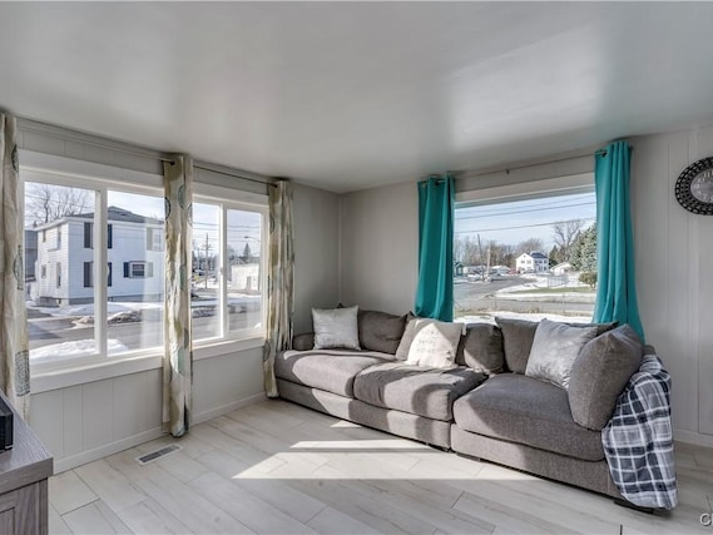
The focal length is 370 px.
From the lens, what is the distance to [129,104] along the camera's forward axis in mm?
2193

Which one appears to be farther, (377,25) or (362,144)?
(362,144)

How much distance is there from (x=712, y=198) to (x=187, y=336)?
13.6ft

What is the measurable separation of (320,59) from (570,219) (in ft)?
8.80

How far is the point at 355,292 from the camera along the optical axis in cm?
471

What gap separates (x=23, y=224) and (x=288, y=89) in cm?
197

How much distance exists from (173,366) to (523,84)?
10.5 feet

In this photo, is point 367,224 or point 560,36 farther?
point 367,224

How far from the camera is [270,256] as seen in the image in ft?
12.9

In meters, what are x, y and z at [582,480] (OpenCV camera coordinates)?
(1.32, 1.25, 2.20)

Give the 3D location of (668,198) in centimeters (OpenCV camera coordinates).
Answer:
(238, -53, 287)

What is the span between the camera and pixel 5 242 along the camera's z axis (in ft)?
7.36

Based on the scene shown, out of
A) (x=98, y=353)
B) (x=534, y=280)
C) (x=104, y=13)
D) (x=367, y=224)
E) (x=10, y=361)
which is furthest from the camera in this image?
(x=367, y=224)

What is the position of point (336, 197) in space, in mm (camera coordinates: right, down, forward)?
(-263, -915, 4820)

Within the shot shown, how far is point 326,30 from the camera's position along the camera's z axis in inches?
61.1

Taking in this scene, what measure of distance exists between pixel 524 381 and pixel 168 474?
260 cm

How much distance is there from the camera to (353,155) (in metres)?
3.29

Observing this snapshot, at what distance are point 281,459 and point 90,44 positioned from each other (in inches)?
104

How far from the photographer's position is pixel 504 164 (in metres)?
3.59

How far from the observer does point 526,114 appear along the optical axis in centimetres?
244

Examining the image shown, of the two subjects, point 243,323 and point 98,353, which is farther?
point 243,323

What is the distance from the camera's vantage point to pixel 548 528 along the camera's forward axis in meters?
1.94

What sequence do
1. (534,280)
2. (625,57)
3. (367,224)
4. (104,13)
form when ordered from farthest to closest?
1. (367,224)
2. (534,280)
3. (625,57)
4. (104,13)
